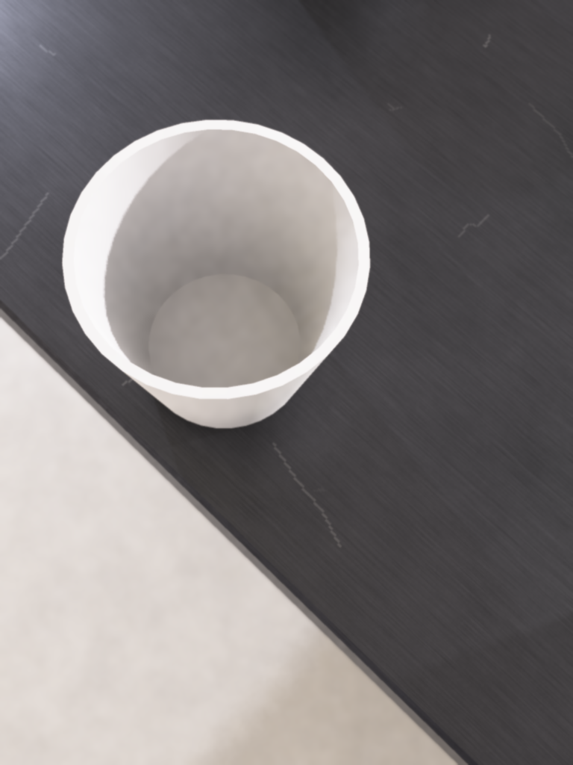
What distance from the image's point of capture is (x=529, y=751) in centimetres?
28.6

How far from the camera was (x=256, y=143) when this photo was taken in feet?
0.874

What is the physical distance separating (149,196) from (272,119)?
0.094 meters

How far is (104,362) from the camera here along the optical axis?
320 millimetres

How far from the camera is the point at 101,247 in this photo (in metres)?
0.269

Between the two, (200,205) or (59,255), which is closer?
(200,205)

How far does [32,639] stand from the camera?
1.097 m

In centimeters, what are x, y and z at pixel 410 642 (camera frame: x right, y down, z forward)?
(4.0, 8.3, 29.4)

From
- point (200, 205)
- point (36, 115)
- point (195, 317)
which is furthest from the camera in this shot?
point (36, 115)

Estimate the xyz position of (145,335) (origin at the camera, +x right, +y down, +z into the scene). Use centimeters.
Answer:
(-4.8, -1.6, 31.4)

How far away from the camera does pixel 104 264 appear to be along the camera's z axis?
273mm

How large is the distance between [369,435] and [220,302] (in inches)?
2.75

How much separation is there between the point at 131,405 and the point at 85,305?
0.241 ft

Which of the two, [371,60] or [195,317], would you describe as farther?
[371,60]

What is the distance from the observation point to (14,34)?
360 millimetres

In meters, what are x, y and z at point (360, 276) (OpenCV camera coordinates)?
(0.020, -0.029, 0.251)

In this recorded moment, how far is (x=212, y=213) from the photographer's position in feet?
0.973

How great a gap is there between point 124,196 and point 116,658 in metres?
0.922

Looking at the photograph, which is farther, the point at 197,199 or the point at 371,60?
the point at 371,60

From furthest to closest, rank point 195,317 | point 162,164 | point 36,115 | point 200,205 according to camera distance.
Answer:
point 36,115, point 195,317, point 200,205, point 162,164

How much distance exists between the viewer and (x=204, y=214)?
29.6 cm

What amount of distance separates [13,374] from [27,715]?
0.420 metres

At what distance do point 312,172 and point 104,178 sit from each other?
0.193 feet
